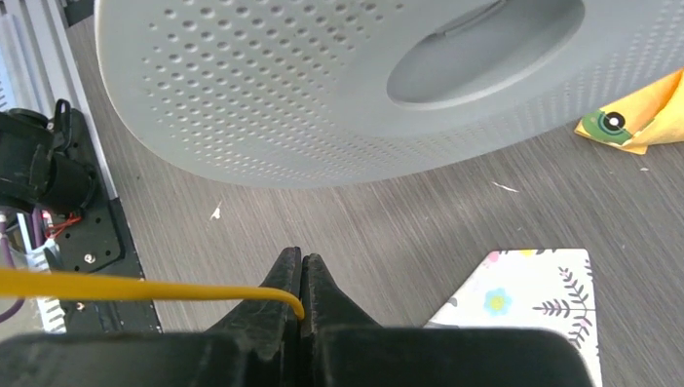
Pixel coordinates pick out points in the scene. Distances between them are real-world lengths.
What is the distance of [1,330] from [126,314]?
158 mm

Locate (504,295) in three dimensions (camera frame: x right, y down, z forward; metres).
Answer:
(0.148, 0.094, 0.392)

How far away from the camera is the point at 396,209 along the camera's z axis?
426 millimetres

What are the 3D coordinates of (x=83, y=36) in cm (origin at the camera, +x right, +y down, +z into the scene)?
(-33.3, -20.2, 52.5)

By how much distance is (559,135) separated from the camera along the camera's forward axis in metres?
0.42

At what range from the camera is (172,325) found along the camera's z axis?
422 millimetres

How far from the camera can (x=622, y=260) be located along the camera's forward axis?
39.1cm

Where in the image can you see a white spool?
(342, 71)

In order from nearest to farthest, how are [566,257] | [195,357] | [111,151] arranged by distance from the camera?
[195,357]
[566,257]
[111,151]

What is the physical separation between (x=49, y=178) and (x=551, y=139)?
19.64 inches

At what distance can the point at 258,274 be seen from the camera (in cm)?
42.5

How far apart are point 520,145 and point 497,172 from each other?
0.116 ft

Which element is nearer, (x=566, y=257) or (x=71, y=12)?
(x=566, y=257)

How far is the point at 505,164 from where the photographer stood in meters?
0.42

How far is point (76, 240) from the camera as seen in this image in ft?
1.46

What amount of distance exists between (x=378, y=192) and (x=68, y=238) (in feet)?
1.14

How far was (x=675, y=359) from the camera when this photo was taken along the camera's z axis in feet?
1.21

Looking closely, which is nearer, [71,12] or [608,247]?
[608,247]
